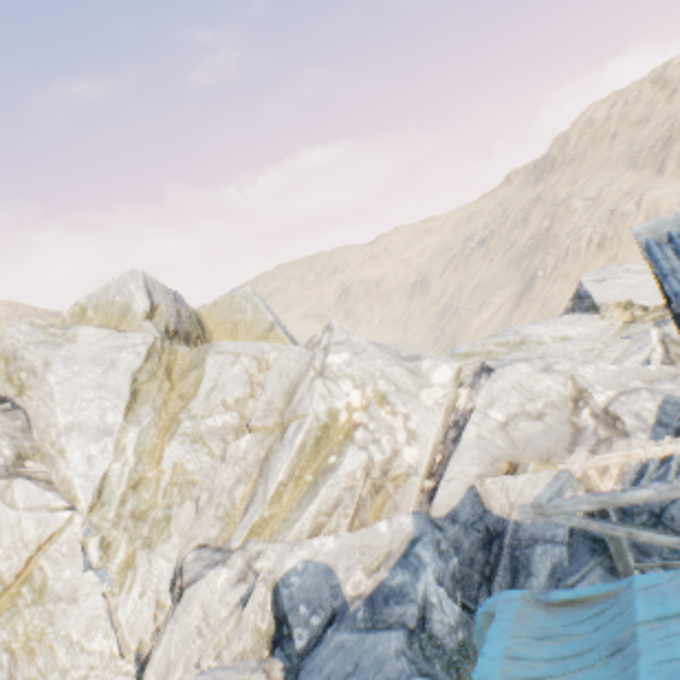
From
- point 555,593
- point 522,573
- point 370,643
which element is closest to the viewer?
point 555,593

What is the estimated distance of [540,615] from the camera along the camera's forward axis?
28.0ft

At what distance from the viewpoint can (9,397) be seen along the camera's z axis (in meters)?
26.9

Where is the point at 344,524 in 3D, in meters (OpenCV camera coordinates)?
(-0.10, 4.70, 20.08)

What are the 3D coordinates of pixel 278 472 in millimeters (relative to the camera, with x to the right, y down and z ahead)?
(-1954, 3640, 21222)

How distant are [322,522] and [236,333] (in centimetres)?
1487

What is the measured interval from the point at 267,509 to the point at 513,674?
1420 centimetres

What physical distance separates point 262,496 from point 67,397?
8874 mm

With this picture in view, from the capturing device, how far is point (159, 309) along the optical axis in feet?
96.3

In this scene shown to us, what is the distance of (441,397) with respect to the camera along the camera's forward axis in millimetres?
21898

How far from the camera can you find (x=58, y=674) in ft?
69.5

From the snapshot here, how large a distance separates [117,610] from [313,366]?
9.29 m

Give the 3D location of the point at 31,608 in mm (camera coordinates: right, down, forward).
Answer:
(-9422, 7949, 21789)

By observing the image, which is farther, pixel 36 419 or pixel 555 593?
pixel 36 419

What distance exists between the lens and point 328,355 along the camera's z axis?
2368 cm

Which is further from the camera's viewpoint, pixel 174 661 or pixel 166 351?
pixel 166 351

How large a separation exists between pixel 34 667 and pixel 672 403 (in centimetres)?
1906

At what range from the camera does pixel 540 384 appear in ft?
71.2

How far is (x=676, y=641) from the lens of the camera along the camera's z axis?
275 inches

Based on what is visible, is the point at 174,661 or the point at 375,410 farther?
the point at 375,410

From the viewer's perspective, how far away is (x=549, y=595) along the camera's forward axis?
349 inches

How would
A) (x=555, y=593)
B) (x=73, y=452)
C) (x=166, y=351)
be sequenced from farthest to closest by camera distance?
(x=166, y=351)
(x=73, y=452)
(x=555, y=593)

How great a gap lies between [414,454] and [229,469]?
20.5 ft
